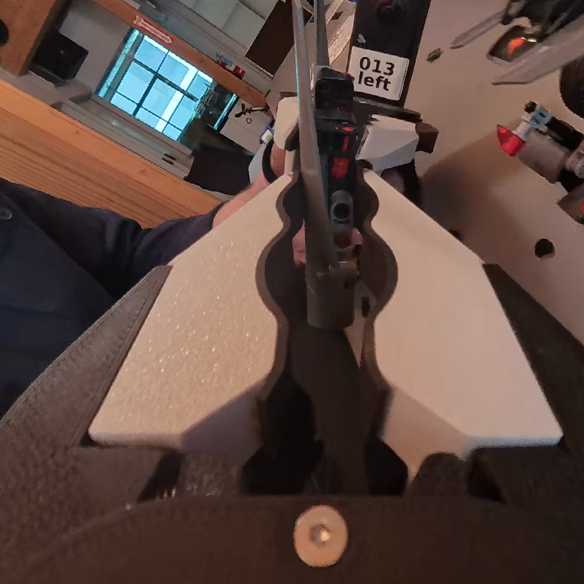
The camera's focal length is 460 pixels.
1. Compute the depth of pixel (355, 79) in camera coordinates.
0.293 m
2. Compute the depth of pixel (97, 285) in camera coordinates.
0.417 m
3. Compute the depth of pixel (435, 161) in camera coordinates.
0.329 m
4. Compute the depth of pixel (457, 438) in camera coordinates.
0.066 m
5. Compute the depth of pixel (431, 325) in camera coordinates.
0.080 m
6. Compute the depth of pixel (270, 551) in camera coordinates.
0.054 m
